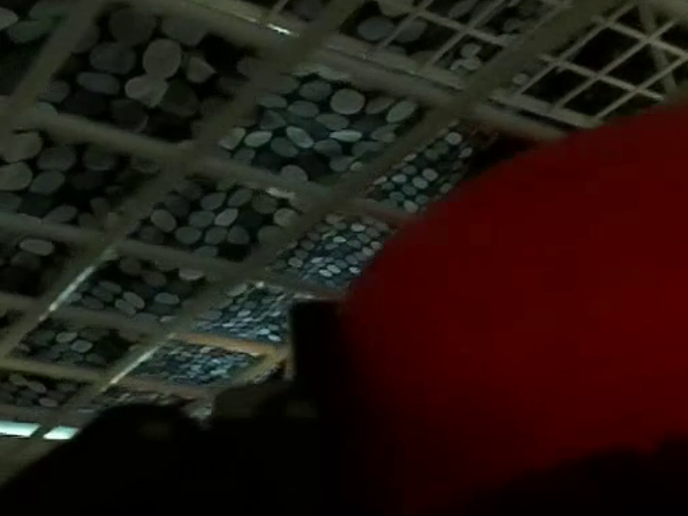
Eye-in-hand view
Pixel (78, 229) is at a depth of 15.5cm.
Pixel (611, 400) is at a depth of 12.0cm.
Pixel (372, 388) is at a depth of 13.2cm.
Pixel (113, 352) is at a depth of 19.9cm.
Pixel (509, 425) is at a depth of 12.2cm.
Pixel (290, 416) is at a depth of 12.8cm.
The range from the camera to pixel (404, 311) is 13.2cm.
